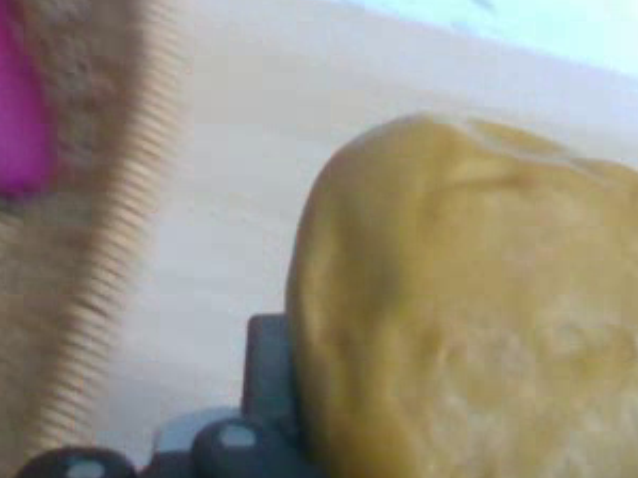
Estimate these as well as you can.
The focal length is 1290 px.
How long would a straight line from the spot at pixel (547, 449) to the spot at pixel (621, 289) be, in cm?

It comes to 2.3 cm.

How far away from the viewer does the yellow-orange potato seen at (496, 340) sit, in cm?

Close to 14.5 cm.

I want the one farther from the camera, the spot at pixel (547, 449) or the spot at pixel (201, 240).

It would be the spot at pixel (201, 240).

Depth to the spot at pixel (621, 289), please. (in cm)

Around 15.2 cm.

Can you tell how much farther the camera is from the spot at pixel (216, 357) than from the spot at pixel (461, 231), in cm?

Around 22.0 cm deeper.

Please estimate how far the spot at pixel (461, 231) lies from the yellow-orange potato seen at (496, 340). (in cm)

Roughly 1.4 cm.

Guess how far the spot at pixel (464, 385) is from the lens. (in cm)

Maybe 14.2 cm.

